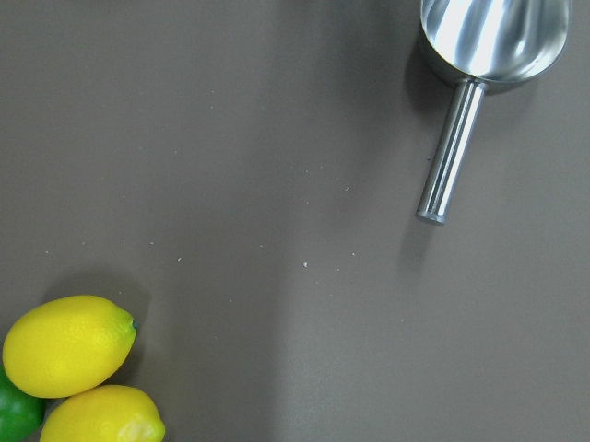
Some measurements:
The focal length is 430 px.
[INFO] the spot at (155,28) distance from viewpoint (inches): 13
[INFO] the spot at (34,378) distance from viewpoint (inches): 11
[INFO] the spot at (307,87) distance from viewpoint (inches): 13
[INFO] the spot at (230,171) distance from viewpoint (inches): 13
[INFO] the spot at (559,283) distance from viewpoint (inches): 12
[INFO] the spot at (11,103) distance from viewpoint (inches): 13
